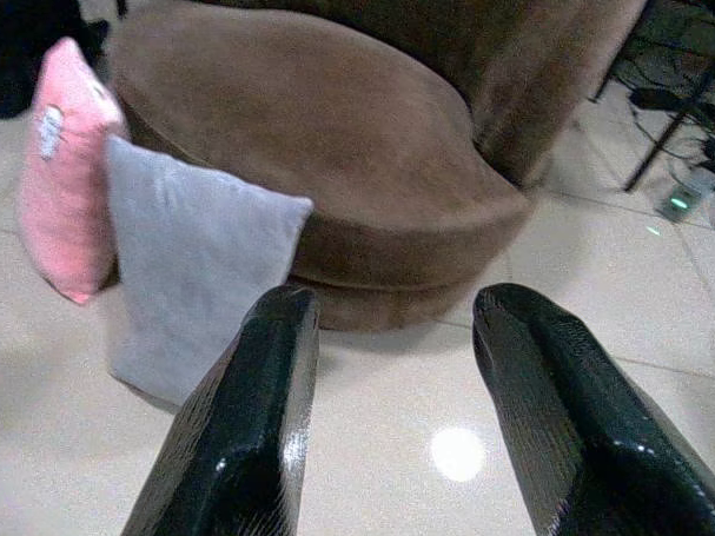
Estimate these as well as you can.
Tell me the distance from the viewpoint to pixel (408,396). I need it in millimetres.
Looking through the camera, pixel (408,396) is about 909 millimetres away.
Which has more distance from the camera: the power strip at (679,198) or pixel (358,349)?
Between pixel (358,349) and the power strip at (679,198), the more distant from the lens is the power strip at (679,198).
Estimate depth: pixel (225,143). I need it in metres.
Along the camera's viewing axis, pixel (225,143) is 0.673 metres out.
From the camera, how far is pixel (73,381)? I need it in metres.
In this image, the depth of pixel (73,381) is roughly 0.811 metres.
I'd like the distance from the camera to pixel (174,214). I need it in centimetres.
The distance between the lens and pixel (174,214) is 59.8 centimetres.
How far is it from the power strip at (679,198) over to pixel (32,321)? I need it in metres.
The power strip at (679,198) and pixel (32,321) are 1.650 metres apart.
